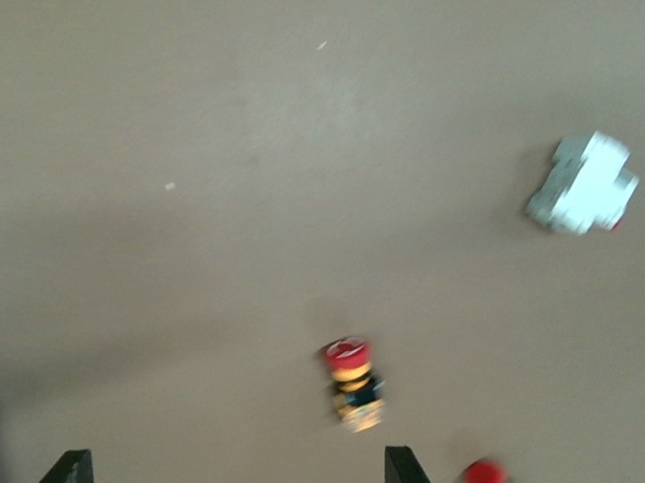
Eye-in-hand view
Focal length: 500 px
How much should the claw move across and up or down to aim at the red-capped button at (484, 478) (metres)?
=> 0.223 m right, 0.176 m down
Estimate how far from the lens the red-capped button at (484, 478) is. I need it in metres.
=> 0.485 m
